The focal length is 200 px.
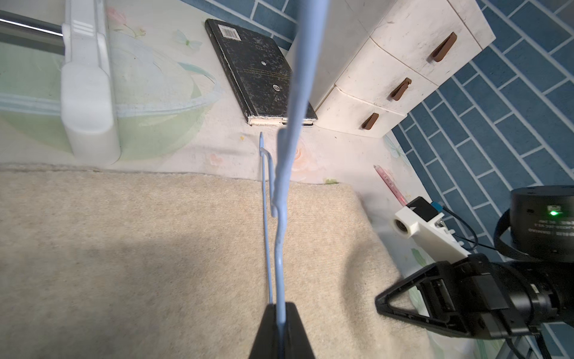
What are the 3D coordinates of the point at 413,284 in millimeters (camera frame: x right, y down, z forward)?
(146, 95, 221)

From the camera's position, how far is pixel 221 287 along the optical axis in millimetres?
176

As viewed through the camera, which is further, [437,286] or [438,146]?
[438,146]

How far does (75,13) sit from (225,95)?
0.164 m

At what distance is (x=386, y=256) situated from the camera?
0.272 meters

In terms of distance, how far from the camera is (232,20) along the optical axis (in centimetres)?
45.4

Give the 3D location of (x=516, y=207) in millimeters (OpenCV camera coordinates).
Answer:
(235, 14, 199)

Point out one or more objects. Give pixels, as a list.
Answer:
- blue hanger [300, 93]

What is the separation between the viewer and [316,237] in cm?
24.5

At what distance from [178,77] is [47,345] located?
285mm

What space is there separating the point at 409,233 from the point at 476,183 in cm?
45.0

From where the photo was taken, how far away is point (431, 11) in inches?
11.06

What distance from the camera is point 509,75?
46.6 cm

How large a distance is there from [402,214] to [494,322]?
113mm

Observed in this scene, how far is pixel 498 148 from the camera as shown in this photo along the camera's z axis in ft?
1.589

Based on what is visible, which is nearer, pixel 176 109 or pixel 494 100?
pixel 176 109

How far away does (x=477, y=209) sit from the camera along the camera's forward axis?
0.519 meters

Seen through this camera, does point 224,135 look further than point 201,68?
No
